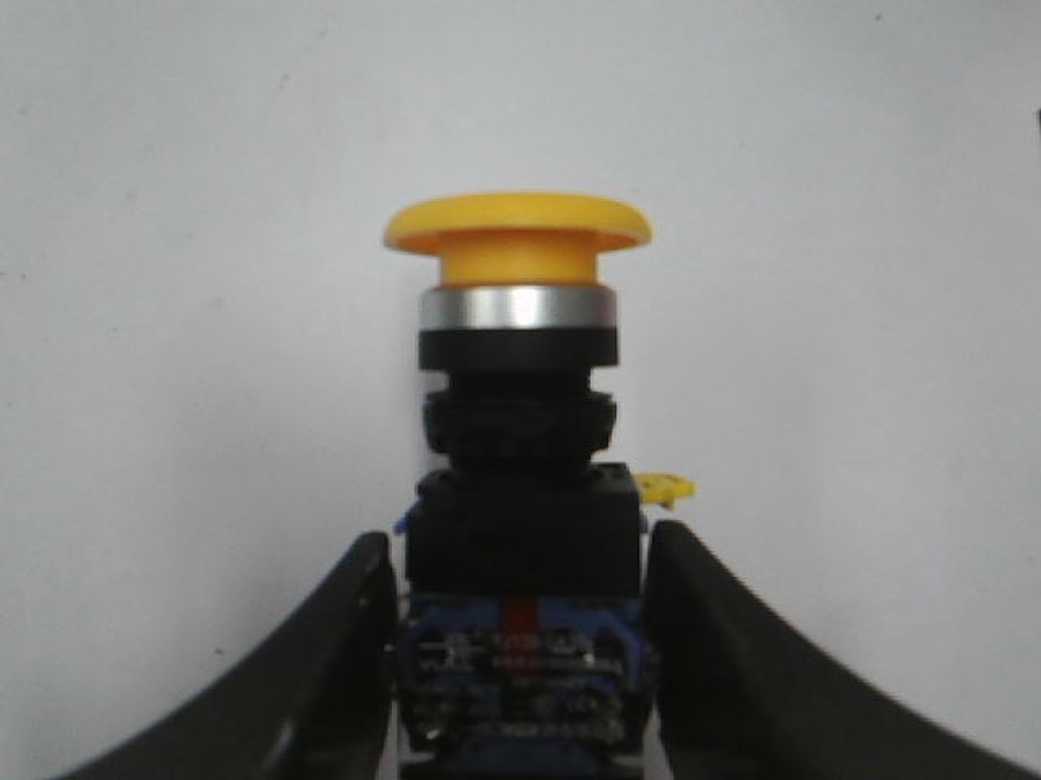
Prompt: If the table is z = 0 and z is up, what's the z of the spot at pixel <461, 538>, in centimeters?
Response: 5.1

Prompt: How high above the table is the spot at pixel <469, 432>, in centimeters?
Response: 5.0

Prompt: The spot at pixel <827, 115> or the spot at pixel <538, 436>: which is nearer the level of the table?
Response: spot at pixel <827, 115>

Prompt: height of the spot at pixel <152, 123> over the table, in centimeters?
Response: 0.0

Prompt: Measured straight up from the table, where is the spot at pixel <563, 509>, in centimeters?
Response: 5.3

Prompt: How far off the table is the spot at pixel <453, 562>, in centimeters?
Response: 5.1

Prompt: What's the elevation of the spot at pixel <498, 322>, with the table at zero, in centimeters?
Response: 5.2

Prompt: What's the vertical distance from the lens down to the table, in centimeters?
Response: 15.0

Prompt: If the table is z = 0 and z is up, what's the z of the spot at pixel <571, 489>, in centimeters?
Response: 5.1

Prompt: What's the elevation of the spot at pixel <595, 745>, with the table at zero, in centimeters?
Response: 5.4

